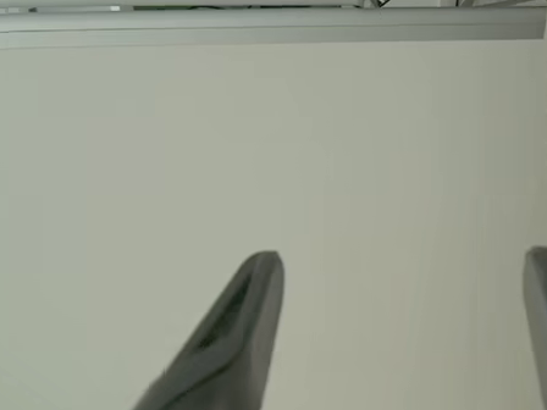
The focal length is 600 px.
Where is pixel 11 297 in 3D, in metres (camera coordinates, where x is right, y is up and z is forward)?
(-0.387, -0.140, 1.003)

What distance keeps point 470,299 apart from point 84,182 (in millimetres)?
575

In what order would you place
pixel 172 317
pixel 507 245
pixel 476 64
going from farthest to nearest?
pixel 172 317
pixel 507 245
pixel 476 64

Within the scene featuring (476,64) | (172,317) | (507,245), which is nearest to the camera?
(476,64)

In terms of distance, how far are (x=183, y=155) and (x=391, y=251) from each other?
0.315m

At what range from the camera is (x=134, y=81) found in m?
0.788

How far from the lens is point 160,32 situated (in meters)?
0.752

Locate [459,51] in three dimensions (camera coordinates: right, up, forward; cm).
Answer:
(22.3, 18.7, 70.1)

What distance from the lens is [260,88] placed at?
30.22 inches

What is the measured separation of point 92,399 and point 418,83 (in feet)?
2.563

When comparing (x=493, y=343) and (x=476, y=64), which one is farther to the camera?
(x=493, y=343)

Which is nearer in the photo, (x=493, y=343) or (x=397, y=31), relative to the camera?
(x=397, y=31)

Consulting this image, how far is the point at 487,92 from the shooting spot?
28.26 inches

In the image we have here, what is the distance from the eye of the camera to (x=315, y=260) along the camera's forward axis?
2.919 feet

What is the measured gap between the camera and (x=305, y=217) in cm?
85.4

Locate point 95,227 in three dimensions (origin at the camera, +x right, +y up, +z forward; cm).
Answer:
(-24.3, -3.2, 91.2)

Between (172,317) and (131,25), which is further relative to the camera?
(172,317)

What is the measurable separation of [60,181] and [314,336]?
1.409 ft

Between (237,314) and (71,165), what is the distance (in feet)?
2.656

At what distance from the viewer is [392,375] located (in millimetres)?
989

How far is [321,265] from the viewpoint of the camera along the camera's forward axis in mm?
893

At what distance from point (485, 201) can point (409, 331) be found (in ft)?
0.856

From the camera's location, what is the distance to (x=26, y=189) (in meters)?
0.894
